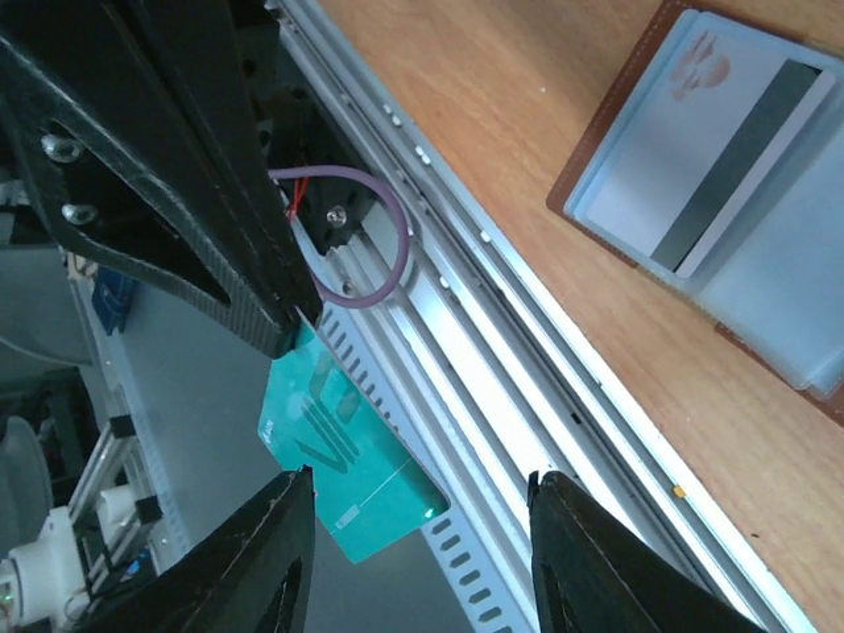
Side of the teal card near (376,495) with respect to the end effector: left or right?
Left.

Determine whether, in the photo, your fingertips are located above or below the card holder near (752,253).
Below.

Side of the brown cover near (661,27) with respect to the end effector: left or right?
Right.

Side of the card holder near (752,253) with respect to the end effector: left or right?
Right.

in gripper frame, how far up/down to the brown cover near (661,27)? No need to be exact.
9 cm up.

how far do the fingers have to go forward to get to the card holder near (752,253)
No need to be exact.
12 cm.

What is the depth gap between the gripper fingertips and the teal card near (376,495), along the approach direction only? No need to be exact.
2 cm.

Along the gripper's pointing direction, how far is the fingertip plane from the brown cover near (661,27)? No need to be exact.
18 cm.

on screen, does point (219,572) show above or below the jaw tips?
Below.

